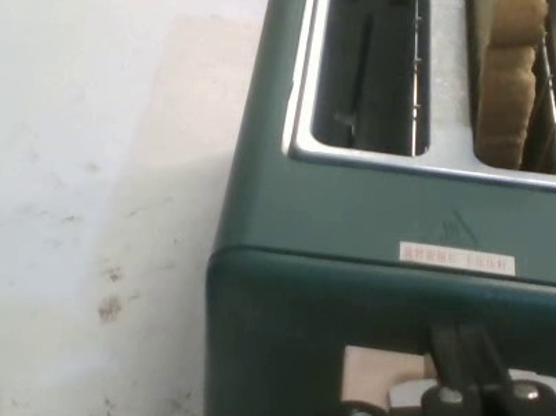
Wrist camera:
[request] Where in the image can you see the bread? If something is missing from the image, reply 'absent'.
[reply] (508,26)
[request] At which pixel can you see the toaster, and how far away, in metres? If something is missing from the image, reply 'absent'.
[reply] (446,192), 0.234 m
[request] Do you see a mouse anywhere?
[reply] no
[request] From the surface at (166,233), how far is the surface at (417,167), in metres?
[reply] 0.209
[request] distance the surface at (21,42) and the surface at (271,72)
In metres, please.
[reply] 0.300
